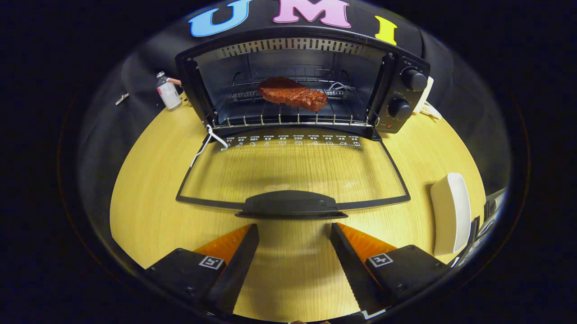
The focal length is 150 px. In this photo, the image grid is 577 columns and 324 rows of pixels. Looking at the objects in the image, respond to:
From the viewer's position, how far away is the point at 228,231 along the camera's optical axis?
0.15 metres

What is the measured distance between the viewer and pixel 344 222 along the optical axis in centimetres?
15.7

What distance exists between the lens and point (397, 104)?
144mm

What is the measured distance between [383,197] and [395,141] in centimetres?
13.9

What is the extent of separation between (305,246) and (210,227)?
123 mm

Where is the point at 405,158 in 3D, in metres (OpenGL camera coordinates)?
(0.198, 0.019, -0.206)

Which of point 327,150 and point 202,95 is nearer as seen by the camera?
point 202,95

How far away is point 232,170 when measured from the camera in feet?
0.65

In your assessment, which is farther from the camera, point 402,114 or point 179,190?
point 179,190

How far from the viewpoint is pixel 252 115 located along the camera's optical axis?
210 millimetres

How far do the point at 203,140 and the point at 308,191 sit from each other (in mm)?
203

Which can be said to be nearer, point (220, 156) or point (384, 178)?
point (384, 178)

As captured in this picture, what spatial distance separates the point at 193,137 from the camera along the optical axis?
0.24 metres

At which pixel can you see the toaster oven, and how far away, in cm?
[396, 90], 12.8 cm

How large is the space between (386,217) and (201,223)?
246mm

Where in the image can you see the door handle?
(290, 203)

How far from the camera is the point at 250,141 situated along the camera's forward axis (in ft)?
0.74

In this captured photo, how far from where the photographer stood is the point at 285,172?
0.642 feet

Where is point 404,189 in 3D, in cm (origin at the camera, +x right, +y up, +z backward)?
(16.7, -3.7, -17.4)
